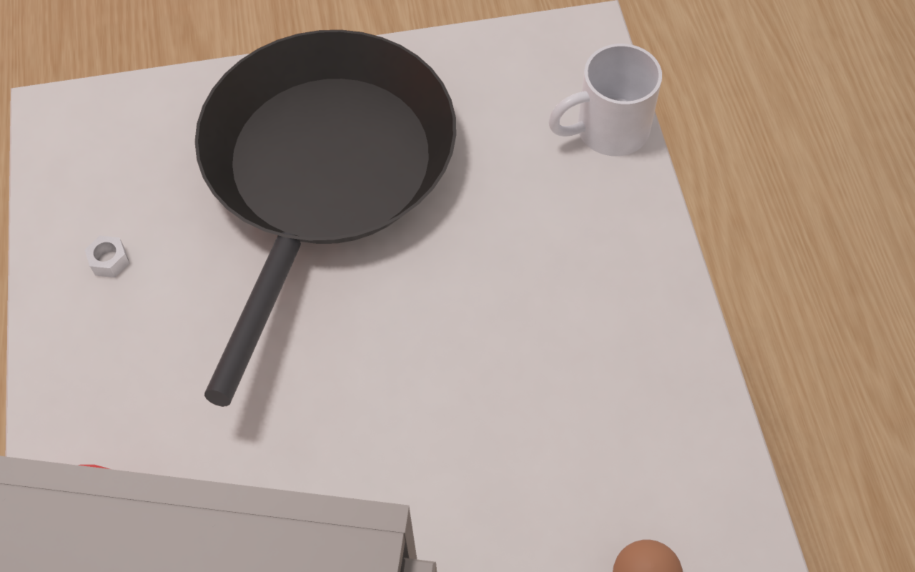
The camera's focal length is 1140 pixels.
More than 66 inches between the camera and the pan at (x=318, y=154)? no
What is the distance between the camera and the mug at (x=606, y=115)? Tell me briefly. The mug at (x=606, y=115) sits about 40.8 inches away.
Quick one: depth of the nut at (x=103, y=248)? Tell me briefly. I'd estimate 40.6 inches.
How much extra depth does the point at (x=356, y=26) have over the point at (x=191, y=467)? Tell me briefly. 56.4 inches.
